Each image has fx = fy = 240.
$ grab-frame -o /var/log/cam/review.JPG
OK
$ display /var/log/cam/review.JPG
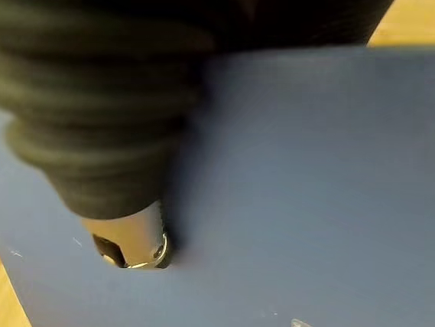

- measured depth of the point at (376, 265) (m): 0.07
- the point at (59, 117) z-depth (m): 0.06
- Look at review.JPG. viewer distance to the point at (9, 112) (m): 0.06
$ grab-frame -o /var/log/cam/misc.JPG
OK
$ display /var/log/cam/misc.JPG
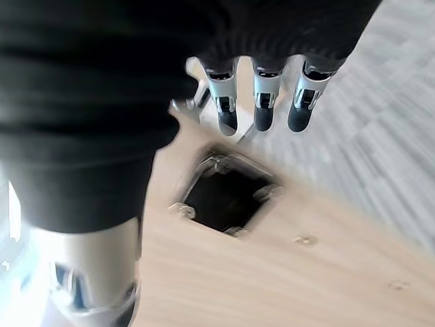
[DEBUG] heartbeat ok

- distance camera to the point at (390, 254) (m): 0.15
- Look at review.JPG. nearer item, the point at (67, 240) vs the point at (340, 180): point at (340, 180)
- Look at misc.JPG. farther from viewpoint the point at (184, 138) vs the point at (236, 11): point at (184, 138)
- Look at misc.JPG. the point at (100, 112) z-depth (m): 0.05
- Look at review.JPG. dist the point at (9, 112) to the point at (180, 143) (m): 0.05
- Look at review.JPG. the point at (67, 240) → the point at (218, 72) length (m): 0.14
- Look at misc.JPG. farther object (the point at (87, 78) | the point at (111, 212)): point at (111, 212)
